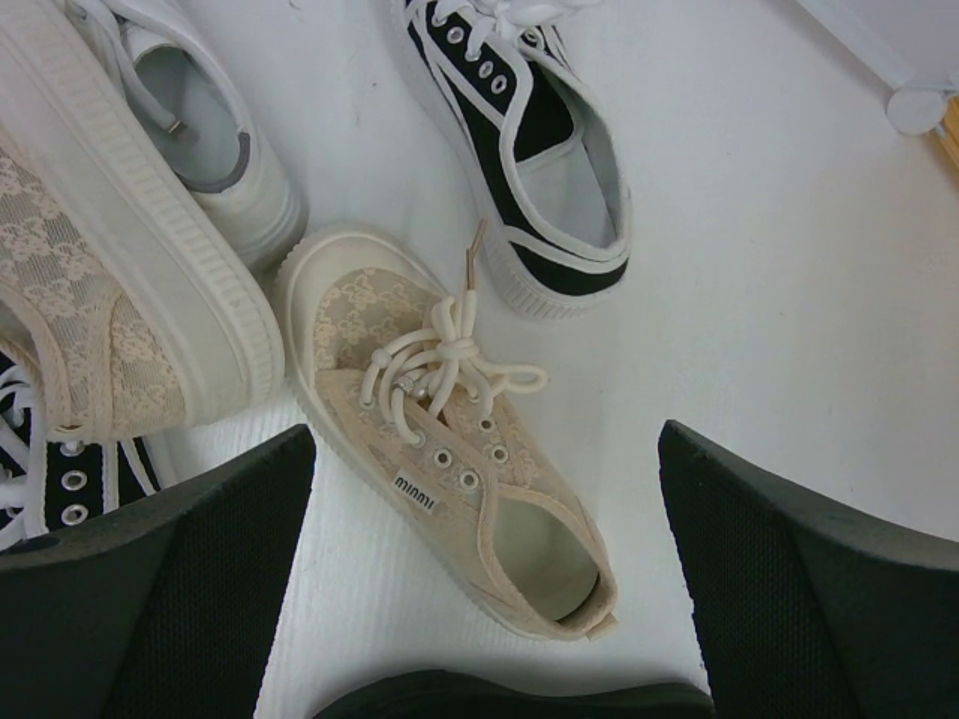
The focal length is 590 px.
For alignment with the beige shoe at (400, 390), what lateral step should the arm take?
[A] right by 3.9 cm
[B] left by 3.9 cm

B

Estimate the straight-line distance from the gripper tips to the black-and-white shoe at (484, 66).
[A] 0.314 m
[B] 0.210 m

B

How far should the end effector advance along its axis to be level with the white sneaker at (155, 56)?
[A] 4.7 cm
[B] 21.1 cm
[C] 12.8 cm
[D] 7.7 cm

B

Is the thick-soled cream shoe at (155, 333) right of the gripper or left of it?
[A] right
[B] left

B

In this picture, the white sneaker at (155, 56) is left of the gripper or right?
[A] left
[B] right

A

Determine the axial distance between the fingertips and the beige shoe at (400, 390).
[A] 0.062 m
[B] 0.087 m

B

